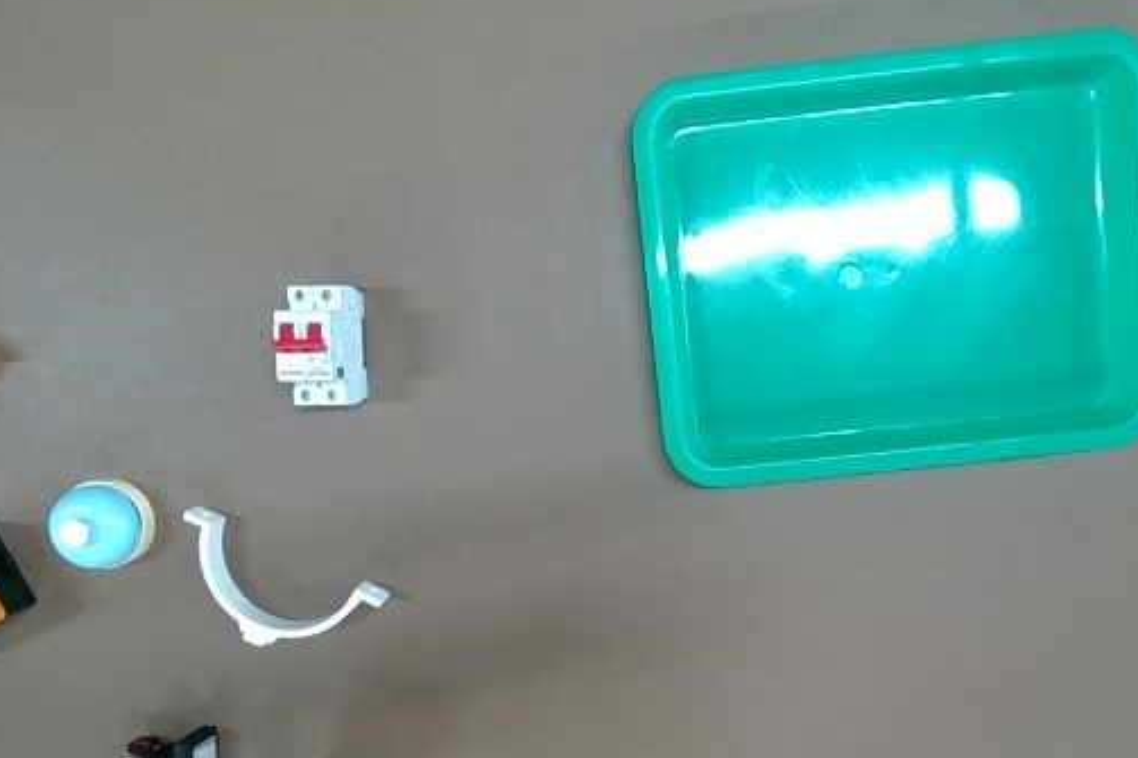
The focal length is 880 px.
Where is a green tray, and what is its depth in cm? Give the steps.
Location: (906, 250)
Opposite edges: (890, 54), (932, 463)
Size in the image = sqrt((932 - 890)^2 + (463 - 54)^2) = 411 px
Actual size: about 26.6 cm
Distance from the camera = focal length * actual size / size in the image = 880 * 26.6 / 411 = 57.0 cm
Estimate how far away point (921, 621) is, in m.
0.63
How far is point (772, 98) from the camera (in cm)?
56.7
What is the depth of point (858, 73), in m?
0.56
